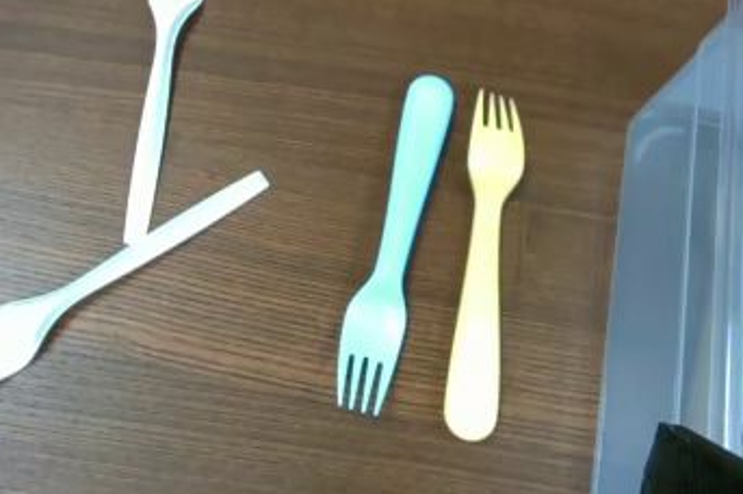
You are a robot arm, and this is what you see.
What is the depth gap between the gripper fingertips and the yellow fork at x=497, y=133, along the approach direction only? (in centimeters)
around 23.3 centimeters

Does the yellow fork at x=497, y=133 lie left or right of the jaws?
right

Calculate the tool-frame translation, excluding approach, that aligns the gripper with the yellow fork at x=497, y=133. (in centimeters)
right by 8.4 centimeters, down by 3.7 centimeters

